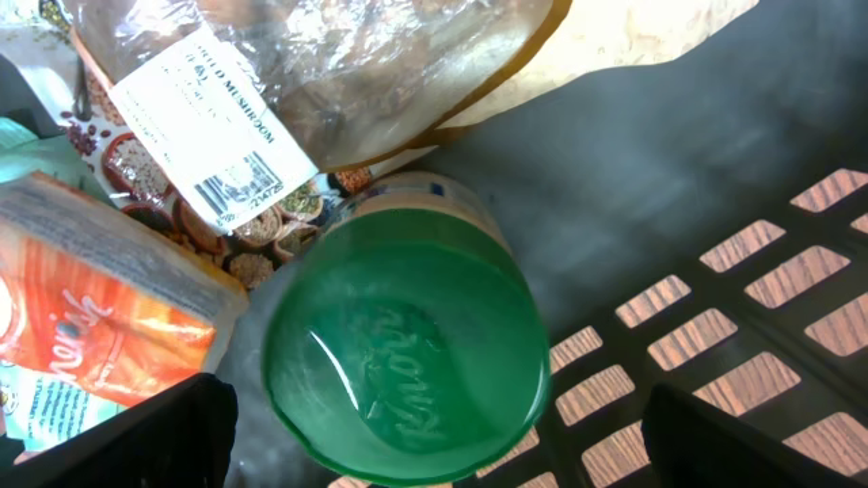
sensor-to-green-lidded jar distance = 9 centimetres
